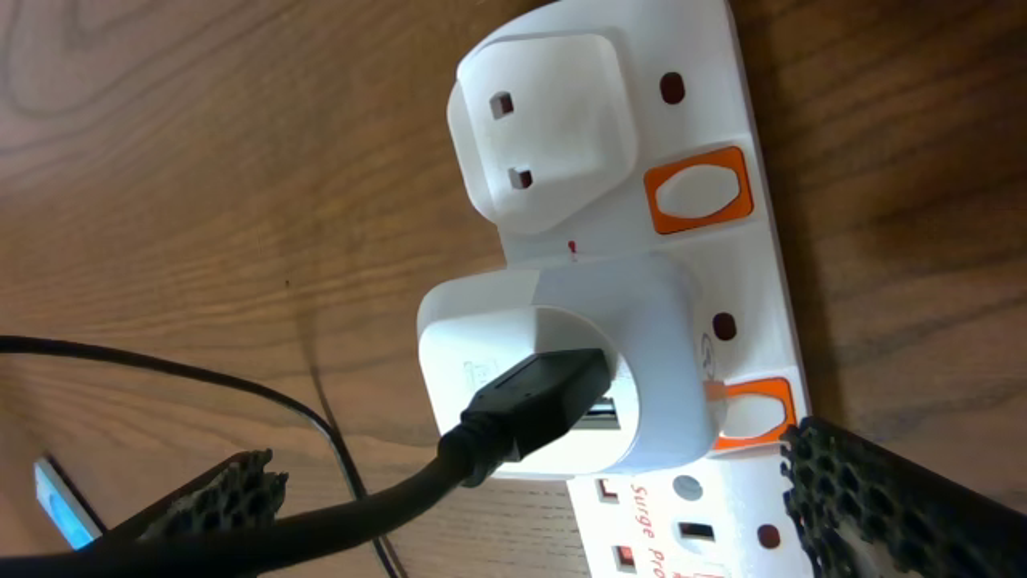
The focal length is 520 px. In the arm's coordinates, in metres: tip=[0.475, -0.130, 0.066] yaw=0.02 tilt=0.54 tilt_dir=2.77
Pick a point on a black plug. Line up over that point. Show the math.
Black plug: pixel (530, 407)
Going straight down, the gripper lands at: (546, 438)
Gap right in the picture ≈ 0.009 m (measured parallel to the ground, though from here the point appears left of the landing spot)
Gap up in the picture ≈ 0.021 m
Picture right, in the arm's axes = (cos(yaw), sin(yaw)) = (cos(0.02), sin(0.02)) = (1.000, 0.020)
Picture up, in the arm's axes = (-sin(yaw), cos(yaw)) = (-0.020, 1.000)
Move = gap right × picture right + gap up × picture up = 0.009 × (1.000, 0.020) + 0.021 × (-0.020, 1.000) = (0.009, 0.021) m
New position = tip + move = (0.475, -0.130) + (0.009, 0.021) = (0.484, -0.109) m
Length of the move = √(0.009² + 0.021²) = 0.023 m
Lined up to begin with (within 0.02 m)? 0.023 ≥ 0.02, so no
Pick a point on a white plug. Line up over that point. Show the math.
White plug: pixel (539, 109)
Going straight down, the gripper lands at: (546, 438)
Gap right in the picture ≈ -0.016 m
Gap up in the picture ≈ 0.068 m
Picture right, in the arm's axes = (cos(yaw), sin(yaw)) = (cos(0.02), sin(0.02)) = (1.000, 0.020)
Picture up, in the arm's axes = (-sin(yaw), cos(yaw)) = (-0.020, 1.000)
Move = gap right × picture right + gap up × picture up = -0.016 × (1.000, 0.020) + 0.068 × (-0.020, 1.000) = (-0.017, 0.068) m
New position = tip + move = (0.475, -0.130) + (-0.017, 0.068) = (0.458, -0.062) m
Length of the move = √((-0.017)² + 0.068²) = 0.070 m
Lined up to begin with (within 0.02 m)? 0.070 ≥ 0.02, so no
